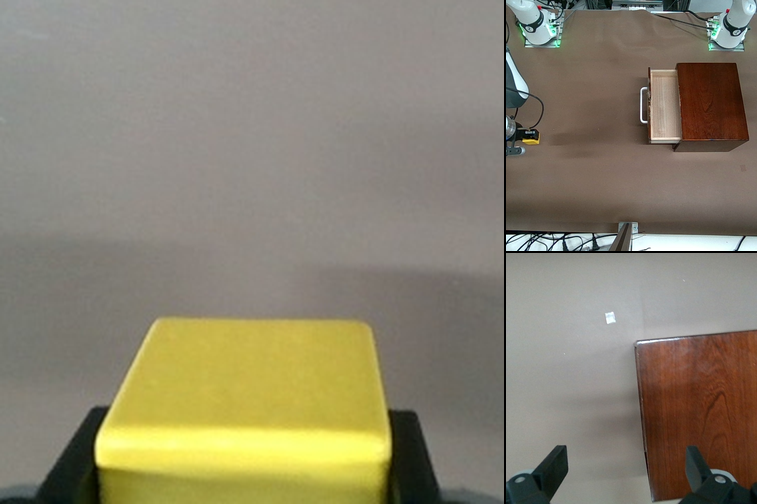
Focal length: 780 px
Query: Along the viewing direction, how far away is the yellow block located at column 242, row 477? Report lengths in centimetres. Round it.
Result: 13
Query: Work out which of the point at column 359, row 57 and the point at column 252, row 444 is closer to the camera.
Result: point at column 252, row 444
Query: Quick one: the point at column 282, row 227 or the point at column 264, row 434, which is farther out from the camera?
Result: point at column 282, row 227
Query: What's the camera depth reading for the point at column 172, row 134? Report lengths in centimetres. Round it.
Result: 28
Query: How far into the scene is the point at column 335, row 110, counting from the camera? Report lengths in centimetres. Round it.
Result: 27
